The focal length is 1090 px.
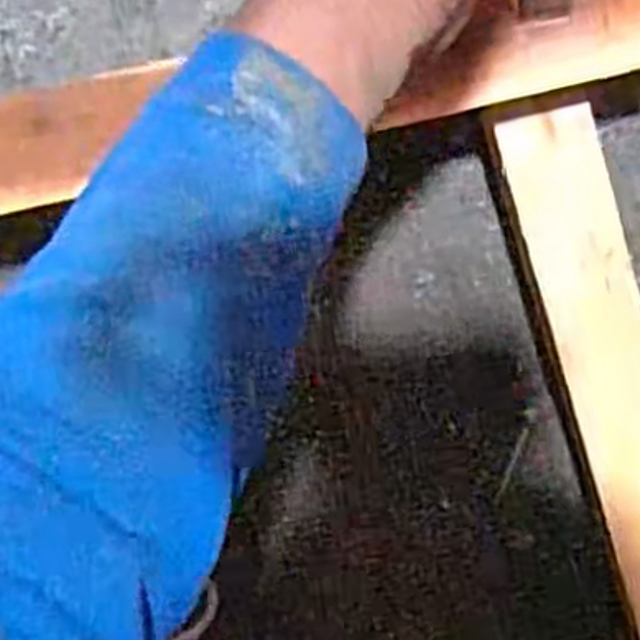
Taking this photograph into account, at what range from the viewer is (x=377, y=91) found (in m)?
0.24

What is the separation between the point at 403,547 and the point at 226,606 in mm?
92

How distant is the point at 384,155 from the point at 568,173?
10.4 centimetres

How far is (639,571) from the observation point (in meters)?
0.50

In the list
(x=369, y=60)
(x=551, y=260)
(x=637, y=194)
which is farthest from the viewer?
(x=637, y=194)

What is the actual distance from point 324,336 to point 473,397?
81mm

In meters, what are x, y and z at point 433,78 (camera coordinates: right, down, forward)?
(0.046, -0.097, 0.439)

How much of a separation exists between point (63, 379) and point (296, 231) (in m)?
0.06

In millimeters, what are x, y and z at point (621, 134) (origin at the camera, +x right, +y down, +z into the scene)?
(147, -90, 527)

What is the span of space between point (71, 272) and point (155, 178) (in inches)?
0.98

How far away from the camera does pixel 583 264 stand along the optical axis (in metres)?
0.48

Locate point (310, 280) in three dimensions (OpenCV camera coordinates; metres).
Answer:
(-0.002, -0.008, 0.235)

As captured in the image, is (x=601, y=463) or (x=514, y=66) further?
(x=601, y=463)

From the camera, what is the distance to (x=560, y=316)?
48.6 centimetres

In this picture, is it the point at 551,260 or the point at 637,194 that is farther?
the point at 637,194

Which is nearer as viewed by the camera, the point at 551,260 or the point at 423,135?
the point at 551,260

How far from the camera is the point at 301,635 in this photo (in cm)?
53.1

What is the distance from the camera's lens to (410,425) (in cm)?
55.0

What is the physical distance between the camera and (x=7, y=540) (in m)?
0.20

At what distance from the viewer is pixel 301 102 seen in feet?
0.73

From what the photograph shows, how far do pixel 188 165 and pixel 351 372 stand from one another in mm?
339

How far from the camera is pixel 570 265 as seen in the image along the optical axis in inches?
18.93

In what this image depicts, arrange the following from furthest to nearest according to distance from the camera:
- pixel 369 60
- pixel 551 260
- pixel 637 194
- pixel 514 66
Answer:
pixel 637 194, pixel 551 260, pixel 514 66, pixel 369 60
